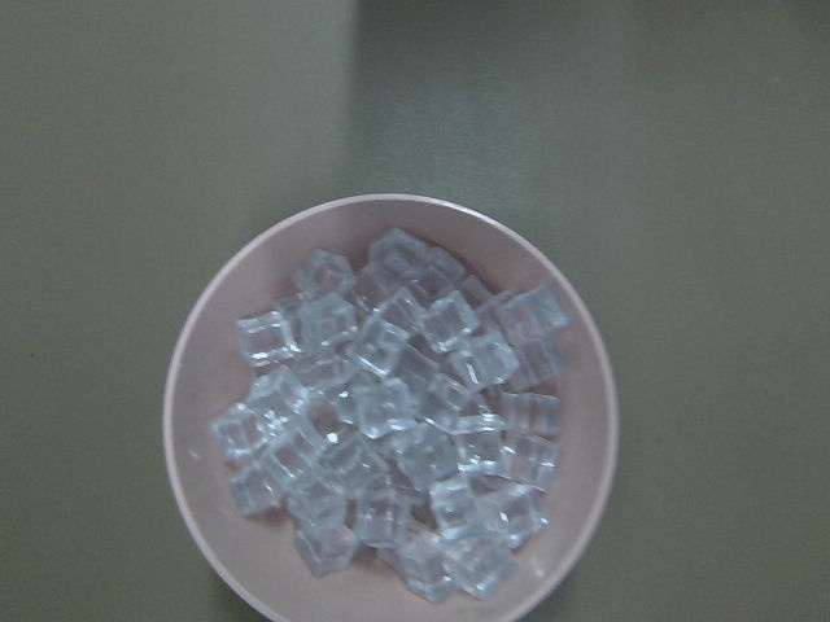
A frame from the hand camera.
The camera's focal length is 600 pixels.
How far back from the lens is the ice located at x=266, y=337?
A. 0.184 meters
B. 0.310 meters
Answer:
B
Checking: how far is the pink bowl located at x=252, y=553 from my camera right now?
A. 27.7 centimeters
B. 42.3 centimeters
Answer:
A
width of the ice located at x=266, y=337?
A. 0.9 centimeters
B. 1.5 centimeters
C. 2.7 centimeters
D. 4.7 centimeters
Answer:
C
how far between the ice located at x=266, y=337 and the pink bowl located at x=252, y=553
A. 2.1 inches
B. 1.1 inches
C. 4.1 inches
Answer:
C
